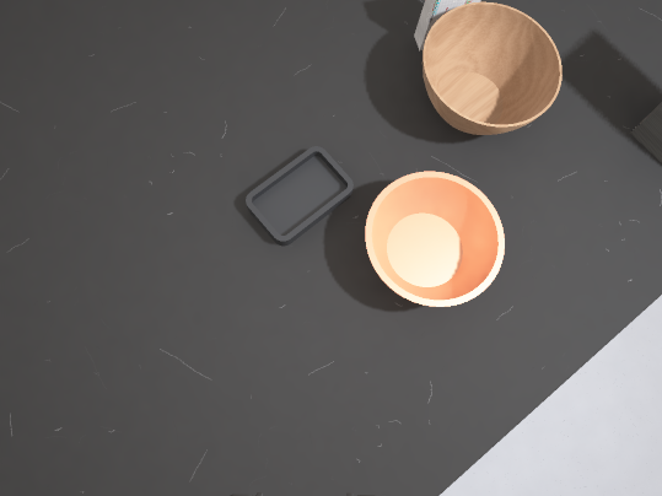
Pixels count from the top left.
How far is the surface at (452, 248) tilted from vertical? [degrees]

90°

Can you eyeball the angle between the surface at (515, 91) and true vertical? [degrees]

33°

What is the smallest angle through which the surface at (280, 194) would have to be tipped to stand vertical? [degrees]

90°

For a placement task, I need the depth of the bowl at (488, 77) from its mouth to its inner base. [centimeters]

5.3 cm

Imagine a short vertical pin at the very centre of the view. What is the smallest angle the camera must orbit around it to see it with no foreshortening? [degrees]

73°

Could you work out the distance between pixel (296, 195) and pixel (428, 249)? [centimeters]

11.6 cm

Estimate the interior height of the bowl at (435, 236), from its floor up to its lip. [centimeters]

3.3 cm

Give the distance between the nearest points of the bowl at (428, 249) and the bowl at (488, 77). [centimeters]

4.1 cm

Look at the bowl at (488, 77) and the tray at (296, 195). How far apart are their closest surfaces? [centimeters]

8.9 cm

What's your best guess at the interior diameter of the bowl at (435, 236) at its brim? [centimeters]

9.7 cm

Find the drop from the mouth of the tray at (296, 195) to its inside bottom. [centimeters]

0.8 cm

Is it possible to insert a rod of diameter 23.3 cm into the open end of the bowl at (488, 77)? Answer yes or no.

no

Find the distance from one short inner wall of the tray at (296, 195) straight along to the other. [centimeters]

7.1 cm

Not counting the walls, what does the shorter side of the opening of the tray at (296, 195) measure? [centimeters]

4.1 cm

